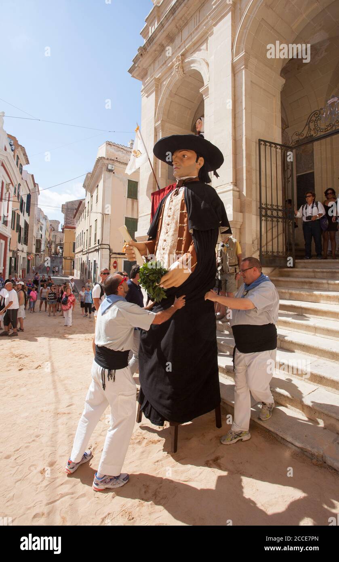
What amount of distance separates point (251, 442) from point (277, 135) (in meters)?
7.07

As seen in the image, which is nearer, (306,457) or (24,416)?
(306,457)

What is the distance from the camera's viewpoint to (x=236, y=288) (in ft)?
18.8

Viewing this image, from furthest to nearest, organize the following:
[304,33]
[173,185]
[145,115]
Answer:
[145,115] > [304,33] > [173,185]

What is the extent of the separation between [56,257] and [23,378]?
7018cm

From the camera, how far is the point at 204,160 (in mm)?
3076

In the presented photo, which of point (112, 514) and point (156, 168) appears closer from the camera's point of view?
point (112, 514)

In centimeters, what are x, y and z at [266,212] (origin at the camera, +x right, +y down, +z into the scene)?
(239, -167, 652)

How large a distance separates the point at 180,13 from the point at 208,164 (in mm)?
7764

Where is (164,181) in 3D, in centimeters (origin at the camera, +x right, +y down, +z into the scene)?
(-16, -337, 902)

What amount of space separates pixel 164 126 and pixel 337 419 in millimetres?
9284

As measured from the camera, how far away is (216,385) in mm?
2857

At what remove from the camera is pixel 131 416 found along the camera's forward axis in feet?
7.67

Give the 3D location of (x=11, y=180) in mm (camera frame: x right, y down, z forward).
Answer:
(-11944, -7641, 20188)

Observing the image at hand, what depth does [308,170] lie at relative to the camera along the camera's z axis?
28.6 ft

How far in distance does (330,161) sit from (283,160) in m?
2.51

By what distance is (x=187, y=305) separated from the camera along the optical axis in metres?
2.65

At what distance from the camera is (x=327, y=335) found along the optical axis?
13.1ft

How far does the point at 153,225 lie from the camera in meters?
3.21

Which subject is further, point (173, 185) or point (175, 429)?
point (173, 185)

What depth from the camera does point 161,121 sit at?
887cm

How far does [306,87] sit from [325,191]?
3637mm

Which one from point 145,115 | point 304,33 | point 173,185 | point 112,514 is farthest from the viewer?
point 145,115
